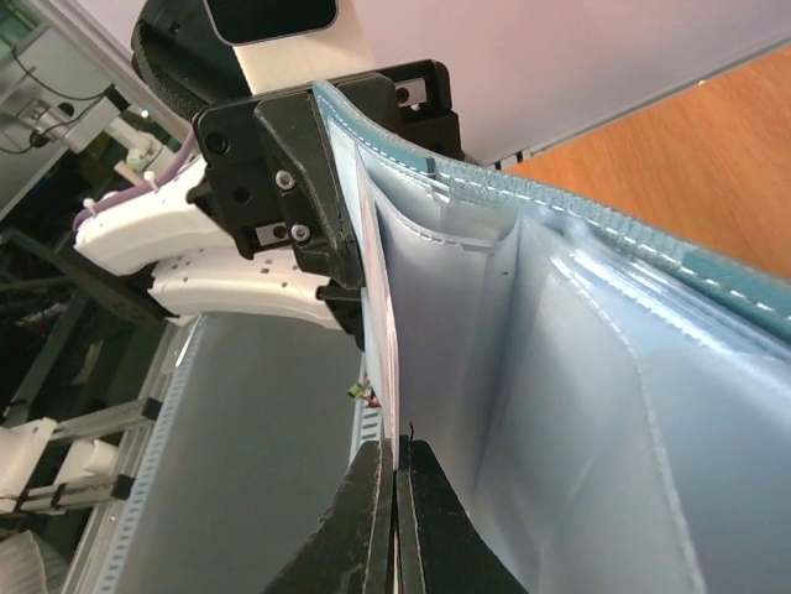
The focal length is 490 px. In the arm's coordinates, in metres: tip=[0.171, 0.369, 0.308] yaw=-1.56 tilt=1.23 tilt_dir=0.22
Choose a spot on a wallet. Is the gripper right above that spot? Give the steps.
Wallet: at (588, 365)
Going straight down, the gripper lands: below the picture
Gap right in the picture: about 0.040 m
Gap up in the picture: about 0.012 m
Picture right, in the arm's axes = (cos(yaw), sin(yaw)) = (cos(-1.56), sin(-1.56)) = (0.011, -1.000)
Picture up, in the arm's axes = (-sin(yaw), cos(yaw)) = (1.000, 0.011)
Move = gap right * picture right + gap up * picture up = 0.040 * (0.011, -1.000) + 0.012 * (1.000, 0.011) = (0.012, -0.040) m
Goal = tip + move = (0.171, 0.369) + (0.012, -0.040) = (0.183, 0.329) m
Distance to move = sqrt(0.012^2 + (-0.040)^2) = 0.042 m
Lined up (within 0.02 m)? 0.042 >= 0.02, so no
